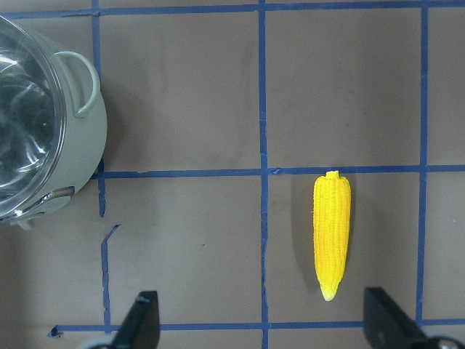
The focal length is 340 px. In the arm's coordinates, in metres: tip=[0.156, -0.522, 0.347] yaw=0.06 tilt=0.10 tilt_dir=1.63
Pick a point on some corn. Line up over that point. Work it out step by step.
Corn: pixel (331, 190)
Spot straight below the gripper: (244, 212)
Error right in the image ≈ 0.118 m
Error up in the image ≈ 0.034 m
Image right, in the arm's axes = (cos(yaw), sin(yaw)) = (cos(0.06), sin(0.06)) = (0.998, 0.060)
Image up, in the arm's axes = (-sin(yaw), cos(yaw)) = (-0.060, 0.998)
Move = error right × image right + error up × image up = 0.118 × (0.998, 0.060) + 0.034 × (-0.060, 0.998) = (0.116, 0.041) m
New position = tip + move = (0.156, -0.522) + (0.116, 0.041) = (0.272, -0.481) m
Length of the move = √(0.116² + 0.041²) = 0.123 m
Lined up before the move (within 0.02 m)? 0.123 ≥ 0.02, so no
